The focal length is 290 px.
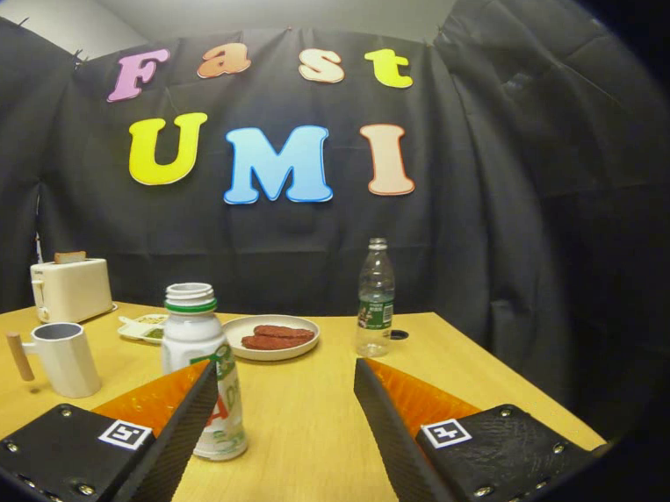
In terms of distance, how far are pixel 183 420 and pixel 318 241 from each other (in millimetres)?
803

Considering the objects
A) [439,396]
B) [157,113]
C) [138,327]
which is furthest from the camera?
[157,113]

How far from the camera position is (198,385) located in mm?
105

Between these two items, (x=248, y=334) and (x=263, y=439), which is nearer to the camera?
(x=263, y=439)

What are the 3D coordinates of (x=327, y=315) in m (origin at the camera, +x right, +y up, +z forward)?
(-0.021, -0.232, 0.884)

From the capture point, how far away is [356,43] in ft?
2.915

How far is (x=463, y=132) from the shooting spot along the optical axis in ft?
2.893

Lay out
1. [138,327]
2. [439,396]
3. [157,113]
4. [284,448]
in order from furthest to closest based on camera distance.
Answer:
[157,113]
[138,327]
[284,448]
[439,396]

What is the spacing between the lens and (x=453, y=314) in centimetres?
88.5

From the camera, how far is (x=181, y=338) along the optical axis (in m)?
0.171

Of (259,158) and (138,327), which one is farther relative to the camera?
(259,158)

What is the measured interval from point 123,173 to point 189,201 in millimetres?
323

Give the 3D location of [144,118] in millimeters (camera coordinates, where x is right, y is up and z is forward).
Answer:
(-698, 594, 806)

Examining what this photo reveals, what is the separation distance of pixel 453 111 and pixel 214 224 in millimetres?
966

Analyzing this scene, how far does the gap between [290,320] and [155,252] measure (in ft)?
1.858

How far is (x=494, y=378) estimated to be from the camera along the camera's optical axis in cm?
35.4

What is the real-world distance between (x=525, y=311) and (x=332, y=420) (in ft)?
2.636

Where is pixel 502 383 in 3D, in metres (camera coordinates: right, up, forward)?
(0.262, -0.221, 0.336)

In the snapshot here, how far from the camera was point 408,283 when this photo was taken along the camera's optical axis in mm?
905

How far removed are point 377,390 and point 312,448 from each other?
197mm

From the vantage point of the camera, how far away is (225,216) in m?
0.847

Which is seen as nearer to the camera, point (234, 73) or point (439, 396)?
point (439, 396)

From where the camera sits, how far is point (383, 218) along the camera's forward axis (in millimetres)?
900
